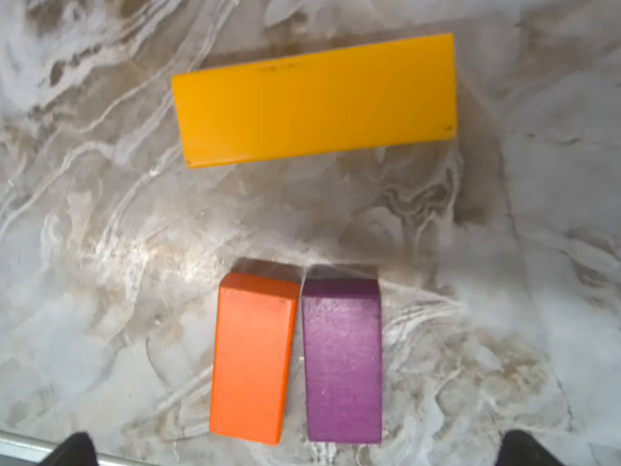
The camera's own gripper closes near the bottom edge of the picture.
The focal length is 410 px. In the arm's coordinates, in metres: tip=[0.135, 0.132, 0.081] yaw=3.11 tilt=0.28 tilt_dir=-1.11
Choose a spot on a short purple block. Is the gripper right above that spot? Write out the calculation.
Short purple block: pixel (343, 360)
Where the gripper would land: (323, 328)
Error right in the picture ≈ 0.008 m
Error up in the picture ≈ -0.011 m
Picture right, in the arm's axes = (cos(yaw), sin(yaw)) = (cos(3.11), sin(3.11)) = (-1.000, 0.032)
Picture up, in the arm's axes = (-sin(yaw), cos(yaw)) = (-0.032, -1.000)
Move = error right × picture right + error up × picture up = 0.008 × (-1.000, 0.032) + (-0.011) × (-0.032, -1.000) = (-0.008, 0.011) m
New position = tip + move = (0.135, 0.132) + (-0.008, 0.011) = (0.127, 0.143) m
Length of the move = √((-0.008)² + 0.011²) = 0.014 m
Lined up (within 0.02 m)? 0.014 < 0.02, so yes
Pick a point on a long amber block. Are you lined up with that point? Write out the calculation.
Long amber block: pixel (316, 98)
Where the gripper would land: (323, 328)
Error right in the picture ≈ -0.003 m
Error up in the picture ≈ 0.076 m
Picture right, in the arm's axes = (cos(yaw), sin(yaw)) = (cos(3.11), sin(3.11)) = (-1.000, 0.032)
Picture up, in the arm's axes = (-sin(yaw), cos(yaw)) = (-0.032, -1.000)
Move = error right × picture right + error up × picture up = -0.003 × (-1.000, 0.032) + 0.076 × (-0.032, -1.000) = (0.001, -0.076) m
New position = tip + move = (0.135, 0.132) + (0.001, -0.076) = (0.136, 0.056) m
Length of the move = √(0.001² + (-0.076)²) = 0.076 m
Lined up (within 0.02 m)? 0.076 ≥ 0.02, so no
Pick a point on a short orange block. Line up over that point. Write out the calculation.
Short orange block: pixel (250, 357)
Where the gripper would land: (323, 328)
Error right in the picture ≈ -0.027 m
Error up in the picture ≈ -0.012 m
Picture right, in the arm's axes = (cos(yaw), sin(yaw)) = (cos(3.11), sin(3.11)) = (-1.000, 0.032)
Picture up, in the arm's axes = (-sin(yaw), cos(yaw)) = (-0.032, -1.000)
Move = error right × picture right + error up × picture up = -0.027 × (-1.000, 0.032) + (-0.012) × (-0.032, -1.000) = (0.027, 0.011) m
New position = tip + move = (0.135, 0.132) + (0.027, 0.011) = (0.162, 0.143) m
Length of the move = √(0.027² + 0.011²) = 0.029 m
Lined up to begin with (within 0.02 m)? 0.029 ≥ 0.02, so no
